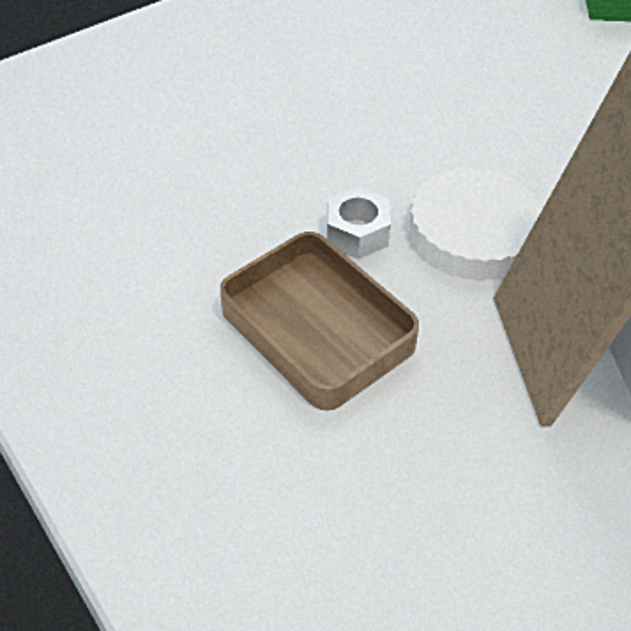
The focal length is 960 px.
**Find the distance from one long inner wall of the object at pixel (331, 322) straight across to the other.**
4.7 centimetres.

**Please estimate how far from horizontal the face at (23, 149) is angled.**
0 deg.

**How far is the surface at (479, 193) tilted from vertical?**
90 deg.

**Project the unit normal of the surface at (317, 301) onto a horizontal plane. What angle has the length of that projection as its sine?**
0 deg.

